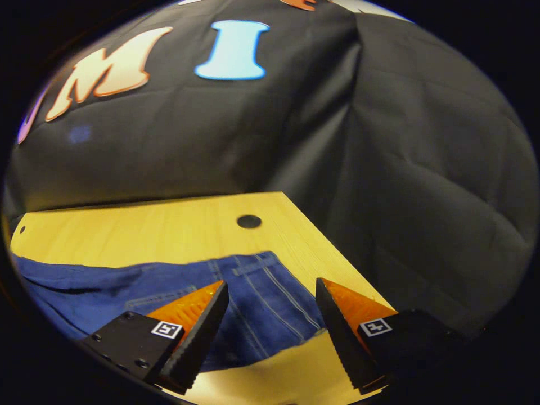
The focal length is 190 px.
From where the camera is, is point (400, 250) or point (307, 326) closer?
point (307, 326)

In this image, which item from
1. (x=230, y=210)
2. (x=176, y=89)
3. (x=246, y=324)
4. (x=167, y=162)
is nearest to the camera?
(x=246, y=324)

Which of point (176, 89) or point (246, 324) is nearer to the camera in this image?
point (246, 324)

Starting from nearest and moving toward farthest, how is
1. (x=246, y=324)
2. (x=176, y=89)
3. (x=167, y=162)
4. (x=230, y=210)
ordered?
1. (x=246, y=324)
2. (x=176, y=89)
3. (x=167, y=162)
4. (x=230, y=210)

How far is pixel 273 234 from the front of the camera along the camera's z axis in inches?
13.92

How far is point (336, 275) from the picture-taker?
26.0cm

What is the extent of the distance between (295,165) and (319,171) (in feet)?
0.319

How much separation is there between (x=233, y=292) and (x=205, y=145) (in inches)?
12.52

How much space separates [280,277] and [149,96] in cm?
42.8

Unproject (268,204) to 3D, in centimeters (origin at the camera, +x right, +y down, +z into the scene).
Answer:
(-0.4, 0.6, 47.2)

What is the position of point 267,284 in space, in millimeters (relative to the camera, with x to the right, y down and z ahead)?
(-4, 130, 229)

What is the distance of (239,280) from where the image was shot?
0.231 meters

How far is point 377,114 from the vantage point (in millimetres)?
419

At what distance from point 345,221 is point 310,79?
559mm

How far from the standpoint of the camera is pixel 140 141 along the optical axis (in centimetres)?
26.6

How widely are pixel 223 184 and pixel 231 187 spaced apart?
2.7 centimetres

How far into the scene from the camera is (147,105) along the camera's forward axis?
22.9 centimetres

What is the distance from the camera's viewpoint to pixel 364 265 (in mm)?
597

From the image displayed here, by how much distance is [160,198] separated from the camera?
1.330ft

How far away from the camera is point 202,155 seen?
36.1 cm

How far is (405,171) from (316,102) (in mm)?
344

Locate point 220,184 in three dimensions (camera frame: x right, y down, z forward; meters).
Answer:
(-0.125, -0.051, 0.444)
